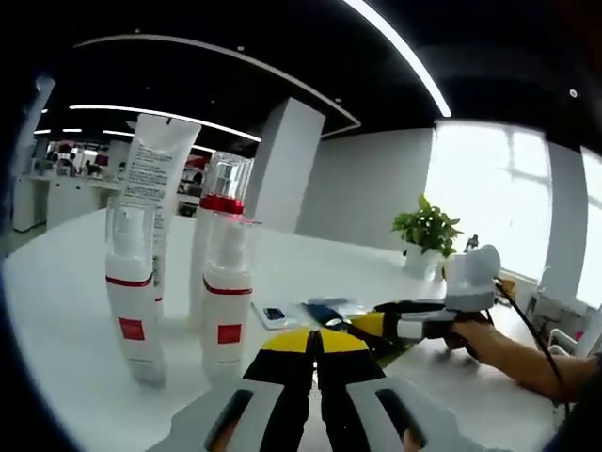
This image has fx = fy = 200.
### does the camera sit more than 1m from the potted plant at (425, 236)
no

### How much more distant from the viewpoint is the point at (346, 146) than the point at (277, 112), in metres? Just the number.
0.63

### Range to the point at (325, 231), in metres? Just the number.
3.37

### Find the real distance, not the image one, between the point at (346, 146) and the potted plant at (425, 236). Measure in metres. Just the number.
2.93

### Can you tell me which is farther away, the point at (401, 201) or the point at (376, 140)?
point at (376, 140)

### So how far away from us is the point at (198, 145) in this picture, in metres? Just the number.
3.82

